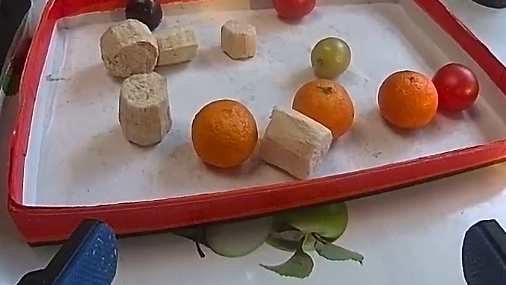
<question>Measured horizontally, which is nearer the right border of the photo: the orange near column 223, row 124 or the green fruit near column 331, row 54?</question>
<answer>The green fruit</answer>
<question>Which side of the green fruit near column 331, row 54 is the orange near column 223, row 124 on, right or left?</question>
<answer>Left</answer>
